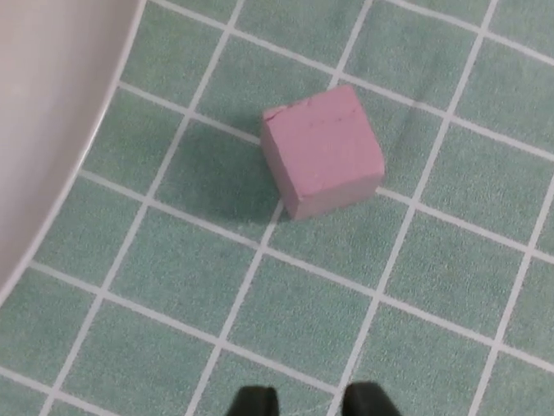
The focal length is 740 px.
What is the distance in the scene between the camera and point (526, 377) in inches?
11.25

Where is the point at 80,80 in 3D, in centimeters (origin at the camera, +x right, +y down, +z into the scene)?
(-7.7, -5.0, 29.8)

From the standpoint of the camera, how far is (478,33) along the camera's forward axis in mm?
324

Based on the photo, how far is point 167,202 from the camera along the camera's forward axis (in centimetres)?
29.8

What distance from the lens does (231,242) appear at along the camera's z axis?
0.968ft

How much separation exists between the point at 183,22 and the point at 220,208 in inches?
3.27

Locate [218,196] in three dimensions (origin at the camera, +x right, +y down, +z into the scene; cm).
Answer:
(-2.3, -0.4, 30.0)

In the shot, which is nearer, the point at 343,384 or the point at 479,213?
the point at 343,384

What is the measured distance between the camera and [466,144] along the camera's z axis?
31.1cm

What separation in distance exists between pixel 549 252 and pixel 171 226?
15.2 cm

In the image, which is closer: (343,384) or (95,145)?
(343,384)

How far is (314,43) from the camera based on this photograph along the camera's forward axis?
319 mm

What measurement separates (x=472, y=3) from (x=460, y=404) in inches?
6.70

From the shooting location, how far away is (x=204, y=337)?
285 millimetres

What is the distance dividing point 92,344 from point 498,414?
0.158 meters

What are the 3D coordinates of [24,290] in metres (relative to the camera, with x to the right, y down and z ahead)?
(-0.098, 0.032, 0.287)

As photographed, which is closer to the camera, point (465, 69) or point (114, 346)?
point (114, 346)

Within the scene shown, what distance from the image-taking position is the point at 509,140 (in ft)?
1.023

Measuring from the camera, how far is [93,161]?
0.302 meters

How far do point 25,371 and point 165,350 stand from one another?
53mm

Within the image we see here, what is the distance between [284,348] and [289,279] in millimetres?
27
